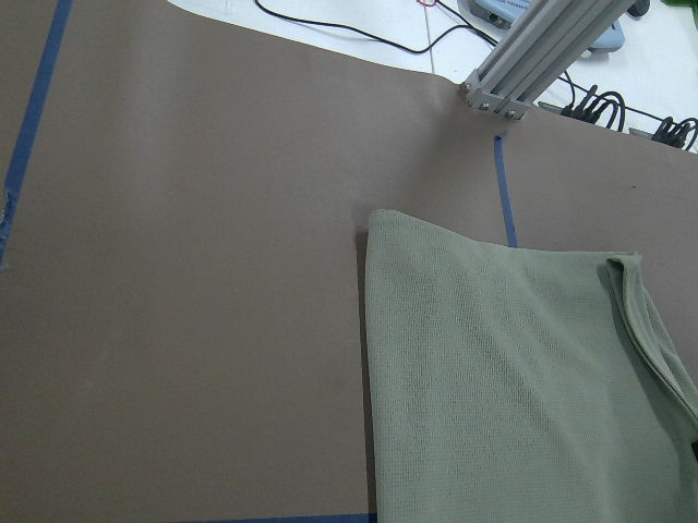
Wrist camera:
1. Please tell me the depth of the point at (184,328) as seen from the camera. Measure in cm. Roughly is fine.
33 centimeters
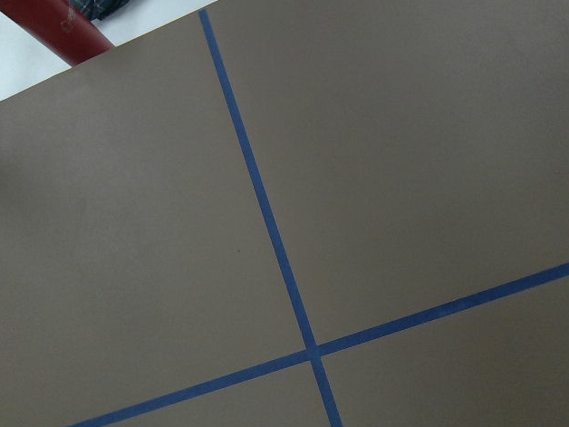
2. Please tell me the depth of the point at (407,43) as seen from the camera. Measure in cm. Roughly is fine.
42 centimeters
